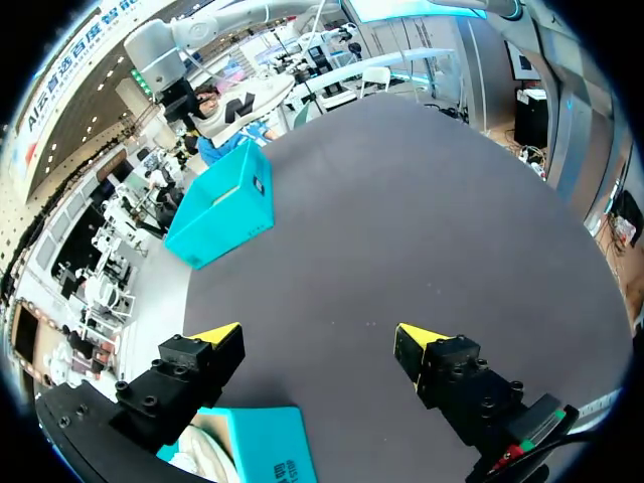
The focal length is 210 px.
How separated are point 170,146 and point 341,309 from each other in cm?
767.6

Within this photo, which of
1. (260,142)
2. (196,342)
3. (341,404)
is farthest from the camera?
(260,142)

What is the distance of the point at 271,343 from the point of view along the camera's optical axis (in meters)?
0.342

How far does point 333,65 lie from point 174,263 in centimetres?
376.5

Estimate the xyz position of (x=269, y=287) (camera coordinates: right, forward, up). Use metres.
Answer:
(-0.103, 0.418, -0.082)

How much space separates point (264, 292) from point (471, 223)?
417mm

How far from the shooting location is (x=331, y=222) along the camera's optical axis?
448 mm

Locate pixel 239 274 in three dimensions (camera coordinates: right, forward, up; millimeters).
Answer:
(-190, 480, -65)

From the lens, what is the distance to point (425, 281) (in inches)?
11.54

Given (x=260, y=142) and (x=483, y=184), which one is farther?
(x=260, y=142)

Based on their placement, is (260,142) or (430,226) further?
(260,142)

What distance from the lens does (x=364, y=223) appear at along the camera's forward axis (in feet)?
1.337

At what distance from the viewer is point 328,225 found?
17.60 inches

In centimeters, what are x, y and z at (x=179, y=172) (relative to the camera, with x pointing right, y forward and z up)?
(-387.6, 469.6, 204.9)

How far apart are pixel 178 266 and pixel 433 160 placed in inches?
122.48

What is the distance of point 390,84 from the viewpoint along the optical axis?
9.914ft

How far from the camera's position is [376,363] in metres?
0.256

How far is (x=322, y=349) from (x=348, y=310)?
0.074m

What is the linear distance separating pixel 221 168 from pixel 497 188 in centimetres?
86.6

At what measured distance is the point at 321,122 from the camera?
0.847m

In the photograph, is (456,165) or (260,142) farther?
(260,142)

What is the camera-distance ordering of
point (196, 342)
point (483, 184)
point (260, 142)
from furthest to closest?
point (260, 142) → point (483, 184) → point (196, 342)

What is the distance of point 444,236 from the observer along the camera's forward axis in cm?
31.8
